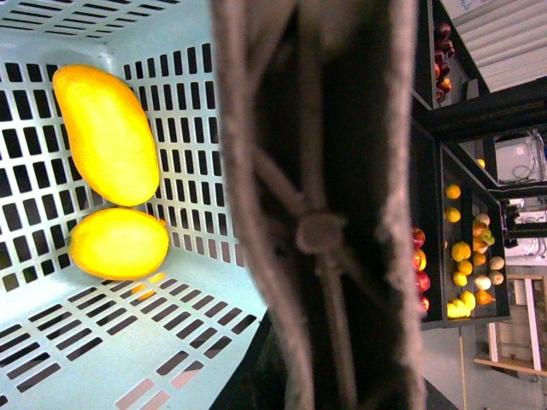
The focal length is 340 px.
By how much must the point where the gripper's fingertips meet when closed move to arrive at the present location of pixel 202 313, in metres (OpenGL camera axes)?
(-0.062, -0.057, -0.156)

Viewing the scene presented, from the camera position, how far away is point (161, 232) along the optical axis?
304mm

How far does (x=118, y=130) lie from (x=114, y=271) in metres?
0.112

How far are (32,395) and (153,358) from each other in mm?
67

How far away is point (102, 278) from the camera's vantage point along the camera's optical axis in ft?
0.972

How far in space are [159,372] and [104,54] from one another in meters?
0.249

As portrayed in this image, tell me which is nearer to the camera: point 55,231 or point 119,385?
point 119,385

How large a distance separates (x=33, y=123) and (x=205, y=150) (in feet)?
0.413

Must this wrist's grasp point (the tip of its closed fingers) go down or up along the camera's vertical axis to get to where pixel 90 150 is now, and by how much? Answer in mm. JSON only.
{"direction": "up", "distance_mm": 64}

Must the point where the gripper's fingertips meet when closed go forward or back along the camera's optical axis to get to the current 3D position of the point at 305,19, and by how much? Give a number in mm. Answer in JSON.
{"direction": "back", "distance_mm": 45}

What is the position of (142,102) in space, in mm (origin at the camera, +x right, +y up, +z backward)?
(-109, 89, -283)

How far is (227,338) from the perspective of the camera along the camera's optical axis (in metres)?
0.232

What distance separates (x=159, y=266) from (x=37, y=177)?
0.393 ft

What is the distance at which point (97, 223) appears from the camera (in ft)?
0.880

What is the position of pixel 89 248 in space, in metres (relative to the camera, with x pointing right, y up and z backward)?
(-0.143, -0.030, -0.265)

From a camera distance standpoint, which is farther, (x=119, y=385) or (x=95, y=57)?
(x=95, y=57)

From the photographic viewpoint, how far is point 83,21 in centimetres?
22.4

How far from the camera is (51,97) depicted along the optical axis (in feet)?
0.846

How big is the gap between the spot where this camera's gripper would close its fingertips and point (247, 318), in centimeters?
16.1

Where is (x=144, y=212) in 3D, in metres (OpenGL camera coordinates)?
(-0.120, -0.002, -0.320)

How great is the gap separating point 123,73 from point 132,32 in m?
0.041

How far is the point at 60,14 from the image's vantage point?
8.11 inches

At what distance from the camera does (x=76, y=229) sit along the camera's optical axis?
27.1 cm

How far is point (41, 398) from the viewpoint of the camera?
0.193m
